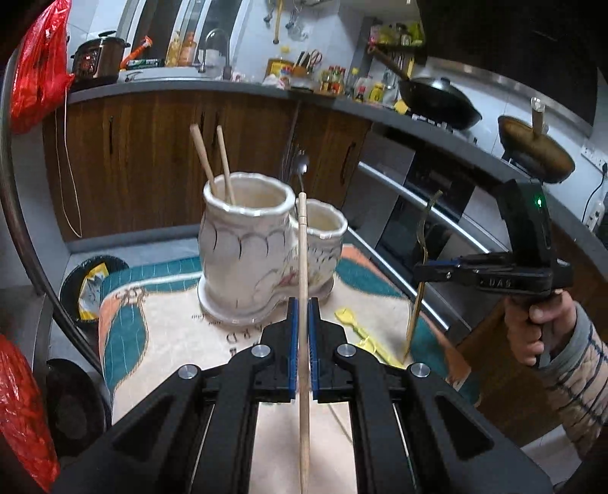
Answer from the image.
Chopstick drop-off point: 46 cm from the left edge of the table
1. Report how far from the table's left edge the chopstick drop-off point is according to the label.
The label puts the drop-off point 46 cm from the left edge of the table.
2. What is the distance between the yellow plastic utensil @ x=365, y=338 and pixel x=209, y=146, measured point to point in inches?
approximately 38.3 inches
3. Give the depth of the yellow plastic utensil @ x=365, y=338 relative to the camera. (Unit: inches)
approximately 11.1 inches
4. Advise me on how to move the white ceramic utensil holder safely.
Support it firmly and keep it upright, since ceramic can break and the utensils inside could spill.
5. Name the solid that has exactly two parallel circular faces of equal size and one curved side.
That solid is a cylinder.
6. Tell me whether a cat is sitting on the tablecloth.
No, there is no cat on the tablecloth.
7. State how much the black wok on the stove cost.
I can't tell what the wok cost from a photo.
